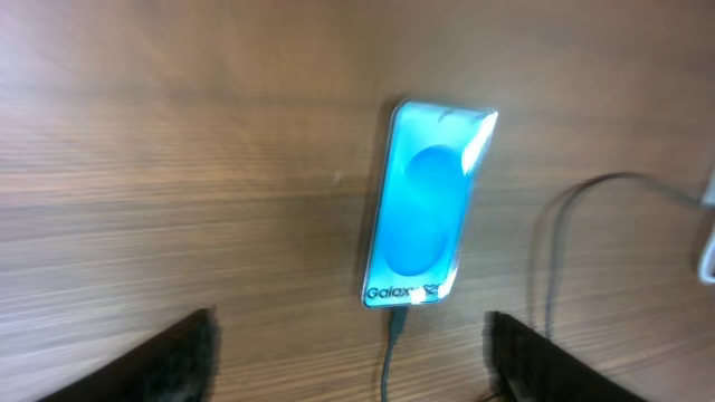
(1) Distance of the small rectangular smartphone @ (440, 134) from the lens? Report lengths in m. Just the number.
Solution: 0.233
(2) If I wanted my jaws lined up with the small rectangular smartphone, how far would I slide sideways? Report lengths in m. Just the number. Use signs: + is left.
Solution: -0.053
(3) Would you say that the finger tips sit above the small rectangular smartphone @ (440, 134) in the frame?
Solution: no
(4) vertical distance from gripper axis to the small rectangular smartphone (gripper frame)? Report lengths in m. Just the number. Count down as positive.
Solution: -0.009
